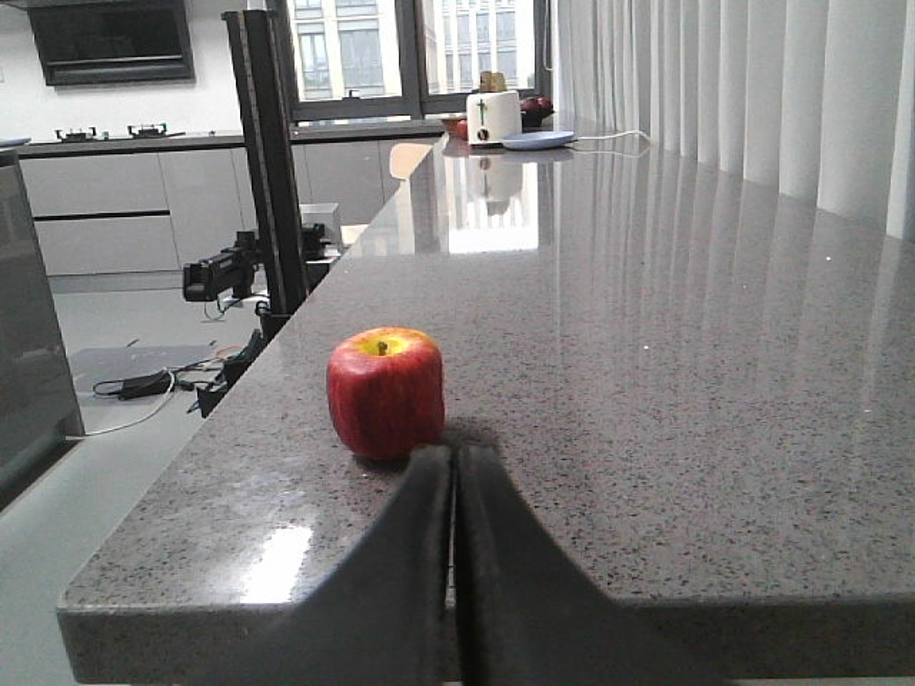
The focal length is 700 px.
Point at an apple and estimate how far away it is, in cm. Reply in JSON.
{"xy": [386, 393], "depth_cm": 37.0}
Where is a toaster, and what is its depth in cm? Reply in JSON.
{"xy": [491, 119], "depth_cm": 224.0}
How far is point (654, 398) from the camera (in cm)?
45.8
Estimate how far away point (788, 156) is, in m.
1.11
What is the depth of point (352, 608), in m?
0.07
